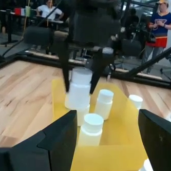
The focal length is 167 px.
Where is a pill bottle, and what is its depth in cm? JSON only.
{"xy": [79, 89], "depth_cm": 28.7}
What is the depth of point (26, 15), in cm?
357.8
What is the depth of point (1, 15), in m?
3.88
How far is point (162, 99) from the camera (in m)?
0.63
